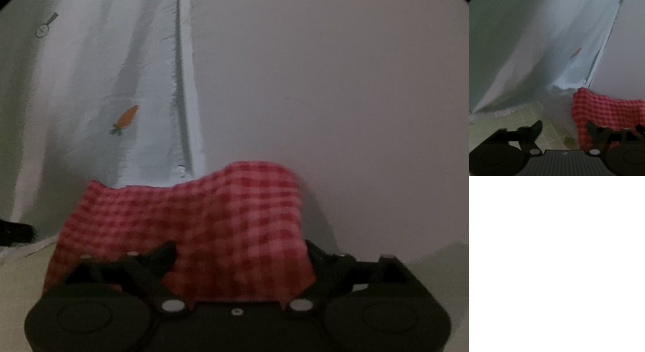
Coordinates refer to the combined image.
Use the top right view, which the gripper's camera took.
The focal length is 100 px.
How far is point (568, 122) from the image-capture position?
0.247m

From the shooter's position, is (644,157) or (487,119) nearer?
(644,157)

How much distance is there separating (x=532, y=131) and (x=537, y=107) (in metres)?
0.191

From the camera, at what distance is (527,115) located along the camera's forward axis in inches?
9.97

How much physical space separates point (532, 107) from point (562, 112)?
0.287ft

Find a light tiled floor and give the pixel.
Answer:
[543,121]

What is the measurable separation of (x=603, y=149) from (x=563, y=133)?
0.180 meters

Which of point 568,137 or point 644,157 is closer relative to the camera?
point 644,157

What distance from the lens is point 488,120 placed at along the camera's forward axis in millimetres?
215

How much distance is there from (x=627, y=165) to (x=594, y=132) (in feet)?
0.209

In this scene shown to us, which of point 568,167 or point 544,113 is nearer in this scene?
point 568,167

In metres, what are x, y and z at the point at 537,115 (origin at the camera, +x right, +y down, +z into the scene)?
(-0.055, 0.071, 0.259)

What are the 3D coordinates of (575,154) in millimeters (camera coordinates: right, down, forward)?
(10, 42, 52)

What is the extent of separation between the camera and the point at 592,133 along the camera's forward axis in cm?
10.1

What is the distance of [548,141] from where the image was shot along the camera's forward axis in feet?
0.658

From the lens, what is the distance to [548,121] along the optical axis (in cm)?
24.4

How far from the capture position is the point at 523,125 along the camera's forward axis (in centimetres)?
22.5

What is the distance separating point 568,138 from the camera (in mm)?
210
